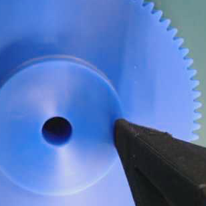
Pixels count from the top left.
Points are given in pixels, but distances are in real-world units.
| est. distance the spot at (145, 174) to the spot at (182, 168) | 0.027 metres |
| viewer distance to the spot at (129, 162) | 0.151 metres |
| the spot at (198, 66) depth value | 0.189 metres |
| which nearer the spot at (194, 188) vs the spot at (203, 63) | the spot at (194, 188) |
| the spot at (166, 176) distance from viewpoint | 0.117 metres |
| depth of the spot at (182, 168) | 0.109 metres |
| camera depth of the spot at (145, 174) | 0.135 metres |
